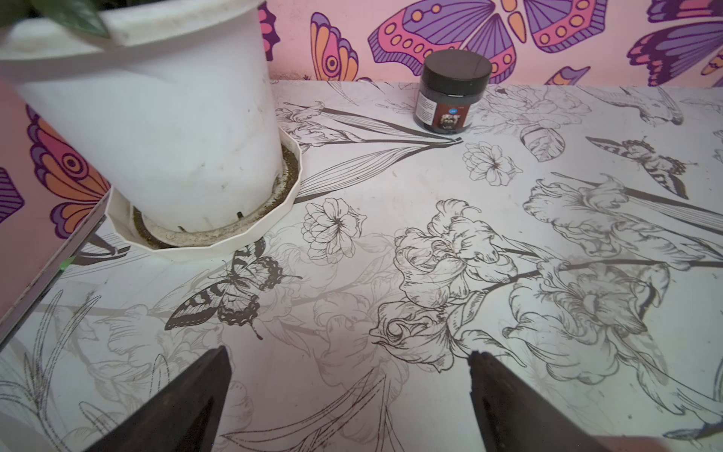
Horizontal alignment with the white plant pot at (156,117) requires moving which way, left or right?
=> left
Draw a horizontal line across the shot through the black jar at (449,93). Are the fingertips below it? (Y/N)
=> Y
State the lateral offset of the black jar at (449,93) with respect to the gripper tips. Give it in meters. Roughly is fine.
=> right: 0.10 meters
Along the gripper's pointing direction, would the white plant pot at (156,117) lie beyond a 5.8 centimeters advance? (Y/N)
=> Y
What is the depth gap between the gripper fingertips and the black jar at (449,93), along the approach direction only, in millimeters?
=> roughly 226 millimeters
